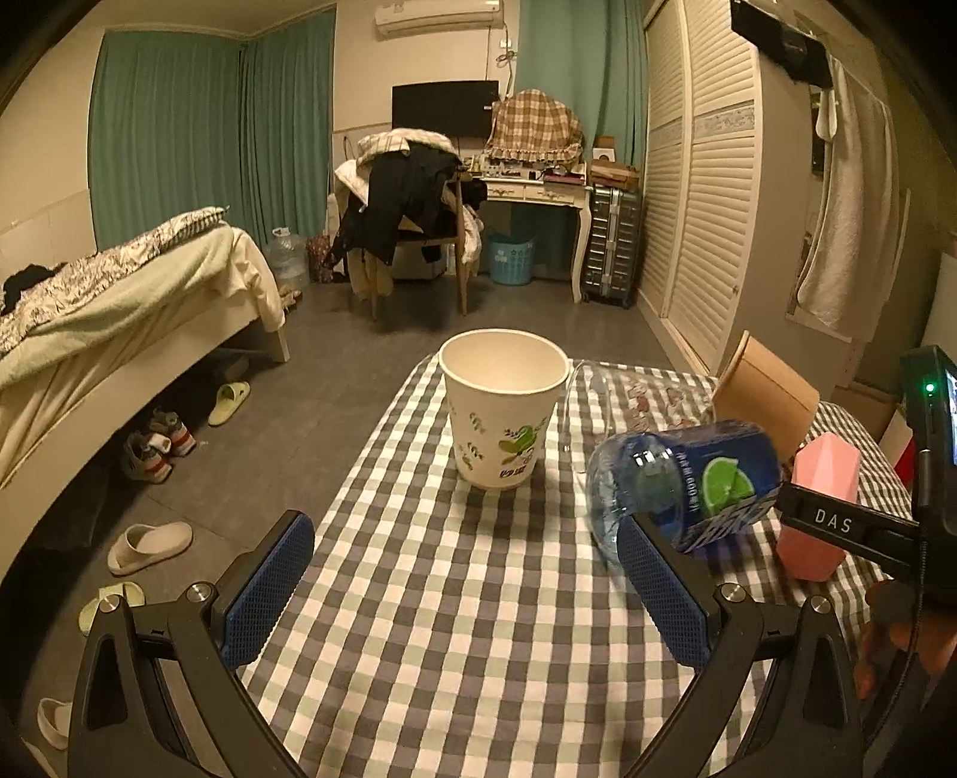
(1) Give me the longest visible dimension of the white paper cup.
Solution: ~93 mm.
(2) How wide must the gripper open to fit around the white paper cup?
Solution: ~59 mm.
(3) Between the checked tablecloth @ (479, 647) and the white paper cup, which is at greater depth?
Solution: The white paper cup.
